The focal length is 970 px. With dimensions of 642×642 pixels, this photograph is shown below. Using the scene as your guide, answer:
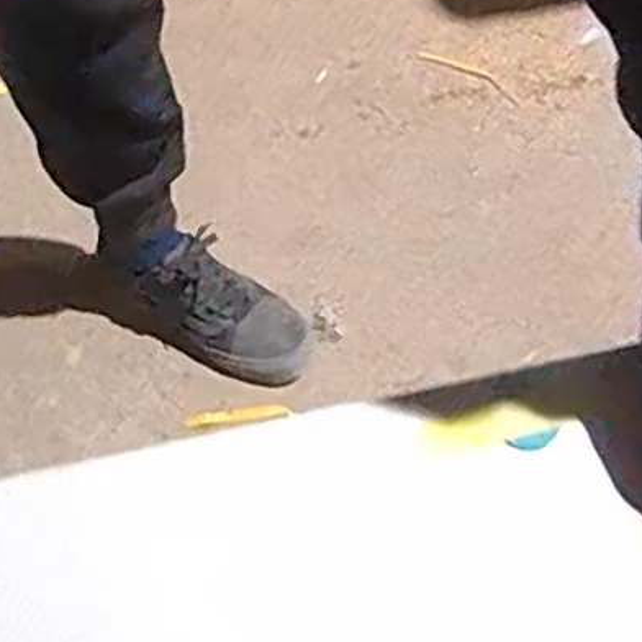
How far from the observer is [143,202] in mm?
899

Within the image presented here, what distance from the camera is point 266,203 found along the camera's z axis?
1.171 metres

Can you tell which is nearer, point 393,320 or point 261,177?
point 393,320

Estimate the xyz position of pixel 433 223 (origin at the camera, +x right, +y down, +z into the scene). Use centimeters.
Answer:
(13.5, -11.9, 118.3)

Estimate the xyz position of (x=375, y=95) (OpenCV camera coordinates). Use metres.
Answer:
(0.074, -0.308, 1.320)

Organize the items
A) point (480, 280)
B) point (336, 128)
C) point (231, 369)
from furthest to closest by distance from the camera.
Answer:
point (336, 128) → point (480, 280) → point (231, 369)

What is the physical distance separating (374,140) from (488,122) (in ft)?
0.523

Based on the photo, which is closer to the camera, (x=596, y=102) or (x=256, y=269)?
(x=256, y=269)

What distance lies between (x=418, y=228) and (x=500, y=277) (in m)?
0.116

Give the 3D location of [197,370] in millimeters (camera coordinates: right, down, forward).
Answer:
(-131, 51, 1021)

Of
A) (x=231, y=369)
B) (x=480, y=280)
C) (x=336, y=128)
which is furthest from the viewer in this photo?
(x=336, y=128)

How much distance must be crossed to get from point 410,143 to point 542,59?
248 mm

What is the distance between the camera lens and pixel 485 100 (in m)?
1.316

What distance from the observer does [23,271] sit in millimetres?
1090

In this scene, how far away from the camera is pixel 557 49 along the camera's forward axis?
136.3 cm

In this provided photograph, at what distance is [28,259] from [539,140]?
2.174ft

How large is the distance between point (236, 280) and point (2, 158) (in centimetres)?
39.8

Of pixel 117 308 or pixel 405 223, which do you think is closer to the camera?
pixel 117 308

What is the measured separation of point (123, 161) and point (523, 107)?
2.090 feet

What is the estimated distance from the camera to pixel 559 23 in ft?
4.559

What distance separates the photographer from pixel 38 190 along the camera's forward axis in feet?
3.850

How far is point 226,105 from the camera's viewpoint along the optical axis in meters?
1.273

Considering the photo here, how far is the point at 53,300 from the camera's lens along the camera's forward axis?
41.94 inches
